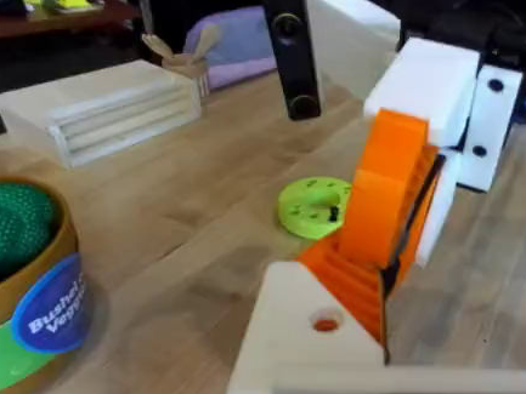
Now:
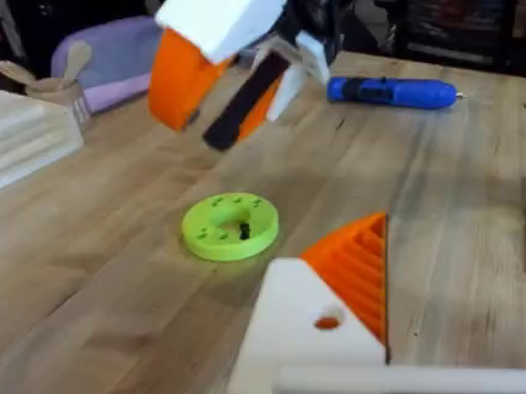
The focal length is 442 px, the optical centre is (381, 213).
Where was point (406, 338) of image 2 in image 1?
[474, 343]
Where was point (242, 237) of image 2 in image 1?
[330, 218]
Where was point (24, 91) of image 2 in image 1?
[161, 63]
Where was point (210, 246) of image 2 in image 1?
[301, 223]
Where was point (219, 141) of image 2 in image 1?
moved
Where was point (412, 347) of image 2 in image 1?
[479, 352]
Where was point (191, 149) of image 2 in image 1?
[293, 132]
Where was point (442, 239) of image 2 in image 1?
[522, 253]
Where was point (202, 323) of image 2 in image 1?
hidden
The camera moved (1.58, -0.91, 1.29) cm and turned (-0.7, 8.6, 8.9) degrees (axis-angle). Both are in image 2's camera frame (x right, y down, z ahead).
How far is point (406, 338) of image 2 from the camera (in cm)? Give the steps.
Match in image 1: (474, 343)
Lens distortion: small
Corrected for the turn = (474, 343) rotated by (0.7, -8.6, -8.9) degrees = (424, 324)
Disparity in x = 424 - 406 = 18 px
Pixels from centre = 424 - 381 = 43 px
Depth = (focal length * move right - pixels from centre * move ahead) / disparity = (442 * 1.58 - 43 * 1.29) / 18 = (698.36 - 55.47) / 18 = 642.89 / 18 = 35.7 cm
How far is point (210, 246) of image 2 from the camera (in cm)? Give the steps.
Match in image 1: (301, 223)
Lens distortion: small
Corrected for the turn = (301, 223) rotated by (0.7, -8.6, -8.9) degrees = (233, 236)
Disparity in x = 233 - 210 = 23 px
Pixels from centre = 233 - 381 = -148 px
Depth = (focal length * move right - pixels from centre * move ahead) / disparity = (442 * 1.58 - (-148) * 1.29) / 23 = (698.36 - (-190.92)) / 23 = 889.28 / 23 = 38.7 cm
